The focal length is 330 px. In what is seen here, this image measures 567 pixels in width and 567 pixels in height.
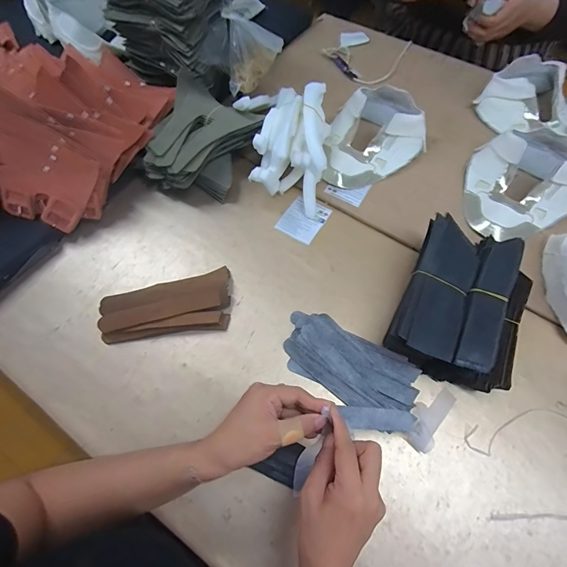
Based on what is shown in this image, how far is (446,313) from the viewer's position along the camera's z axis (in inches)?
16.86

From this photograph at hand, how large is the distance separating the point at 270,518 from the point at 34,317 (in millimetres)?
451

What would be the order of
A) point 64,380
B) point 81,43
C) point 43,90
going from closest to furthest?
point 64,380, point 43,90, point 81,43

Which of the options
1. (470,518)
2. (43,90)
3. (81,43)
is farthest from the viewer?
(81,43)

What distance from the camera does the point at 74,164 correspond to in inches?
20.96

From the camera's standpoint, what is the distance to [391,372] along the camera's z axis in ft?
1.550

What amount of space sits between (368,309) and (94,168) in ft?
1.595

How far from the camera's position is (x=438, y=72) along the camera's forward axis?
74.1cm

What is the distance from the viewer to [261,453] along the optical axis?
1.022ft

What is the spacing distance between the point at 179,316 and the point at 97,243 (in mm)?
217

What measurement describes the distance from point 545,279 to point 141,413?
637mm

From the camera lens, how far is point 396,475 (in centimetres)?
42.5

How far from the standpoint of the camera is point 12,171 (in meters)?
0.523

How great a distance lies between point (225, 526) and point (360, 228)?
48.0 centimetres

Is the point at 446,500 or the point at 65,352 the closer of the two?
the point at 446,500

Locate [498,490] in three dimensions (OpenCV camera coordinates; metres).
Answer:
(0.267, 0.258, 0.416)

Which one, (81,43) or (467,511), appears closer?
(467,511)

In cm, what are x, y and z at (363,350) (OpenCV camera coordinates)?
(11.5, 9.6, 48.0)

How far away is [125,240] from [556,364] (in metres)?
0.701

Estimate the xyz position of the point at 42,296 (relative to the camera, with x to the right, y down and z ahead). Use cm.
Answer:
(-38.3, 2.1, 53.0)

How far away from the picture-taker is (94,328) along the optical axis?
503 millimetres

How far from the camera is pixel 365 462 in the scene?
0.307 m

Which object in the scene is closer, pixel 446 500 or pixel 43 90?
pixel 446 500
